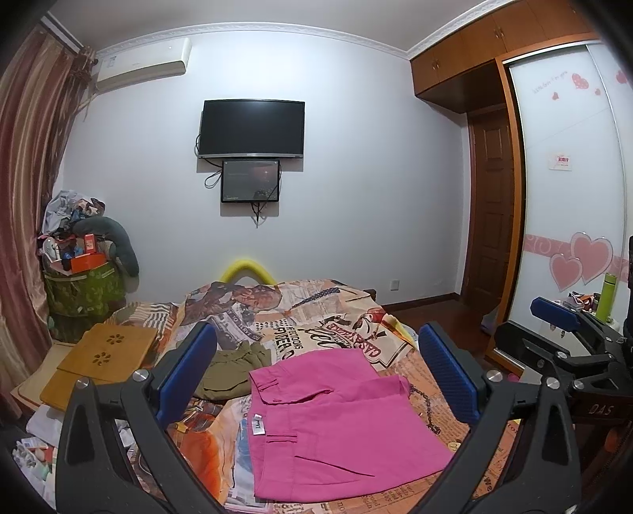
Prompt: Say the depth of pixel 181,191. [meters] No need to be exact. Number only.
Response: 1.5

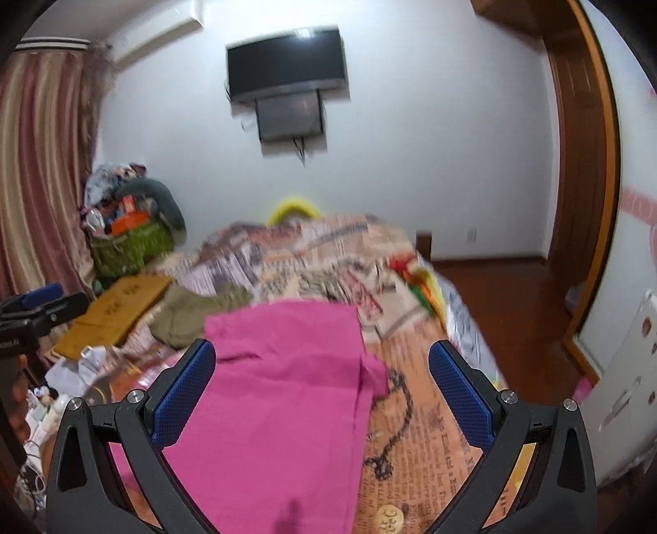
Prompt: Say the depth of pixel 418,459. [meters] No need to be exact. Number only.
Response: 0.2

